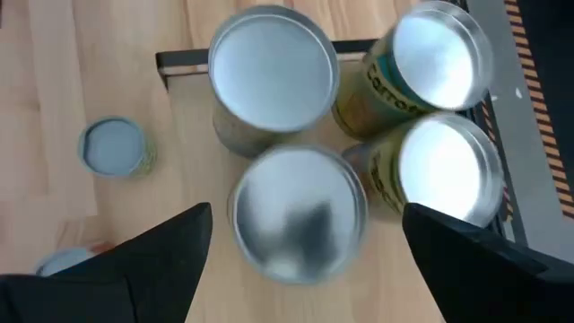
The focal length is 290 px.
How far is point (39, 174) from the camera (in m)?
0.327
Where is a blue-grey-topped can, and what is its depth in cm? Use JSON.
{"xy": [117, 148], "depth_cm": 30.2}
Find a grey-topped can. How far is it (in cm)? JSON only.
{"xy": [298, 205], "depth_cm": 15.3}
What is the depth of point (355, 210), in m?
0.159
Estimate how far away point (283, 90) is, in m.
0.148
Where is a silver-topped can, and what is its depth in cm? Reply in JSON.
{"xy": [431, 166], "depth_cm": 16.3}
